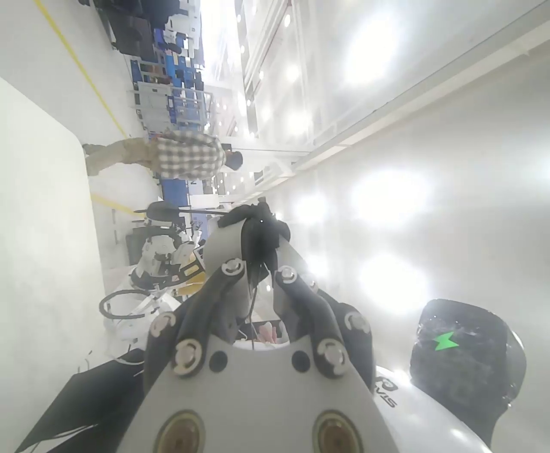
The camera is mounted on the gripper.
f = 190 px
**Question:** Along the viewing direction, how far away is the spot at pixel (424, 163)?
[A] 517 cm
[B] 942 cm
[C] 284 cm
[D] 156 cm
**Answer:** A

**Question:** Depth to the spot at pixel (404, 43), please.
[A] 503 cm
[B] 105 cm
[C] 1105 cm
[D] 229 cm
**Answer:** A

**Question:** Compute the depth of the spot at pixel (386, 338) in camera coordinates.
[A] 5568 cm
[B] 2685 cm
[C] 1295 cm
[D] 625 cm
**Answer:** D

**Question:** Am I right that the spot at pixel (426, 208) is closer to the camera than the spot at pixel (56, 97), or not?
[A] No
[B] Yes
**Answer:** A

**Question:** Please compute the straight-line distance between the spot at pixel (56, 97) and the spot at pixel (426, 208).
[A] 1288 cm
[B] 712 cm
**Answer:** B

